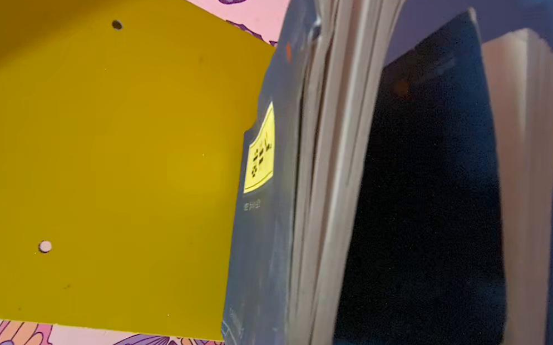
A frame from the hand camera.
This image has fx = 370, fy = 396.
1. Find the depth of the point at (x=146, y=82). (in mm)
Depth: 242 mm.
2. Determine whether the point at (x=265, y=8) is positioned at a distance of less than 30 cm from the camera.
nope
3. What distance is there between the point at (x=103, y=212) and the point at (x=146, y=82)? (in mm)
Around 79 mm, point to point.
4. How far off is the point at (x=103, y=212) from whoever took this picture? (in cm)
The camera is 22.3 cm from the point at (x=103, y=212).
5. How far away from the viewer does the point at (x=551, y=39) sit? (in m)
About 0.120 m from the camera.
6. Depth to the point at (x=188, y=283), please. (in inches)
It's about 9.5 in away.
